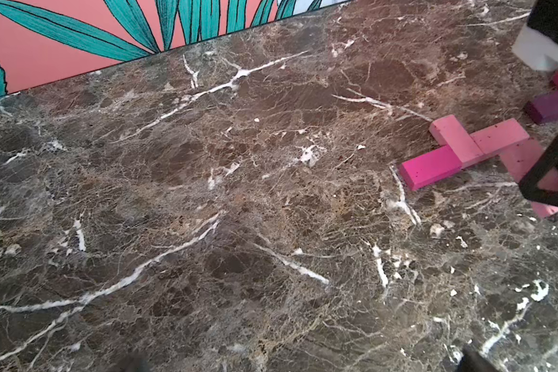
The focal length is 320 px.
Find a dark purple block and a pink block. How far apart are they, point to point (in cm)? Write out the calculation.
Dark purple block: pixel (555, 105), depth ≈ 38.6 cm
Pink block: pixel (438, 163), depth ≈ 35.5 cm
Offset across the image ≈ 16.9 cm
Depth offset = 38.6 - 35.5 = 3.1 cm
Straight-line distance = sqrt(offset across the image^2 + depth offset^2) = sqrt(16.9^2 + 3.1^2) = 17.2 cm
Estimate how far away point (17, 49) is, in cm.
44.7
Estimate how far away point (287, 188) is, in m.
0.365
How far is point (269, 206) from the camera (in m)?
0.356
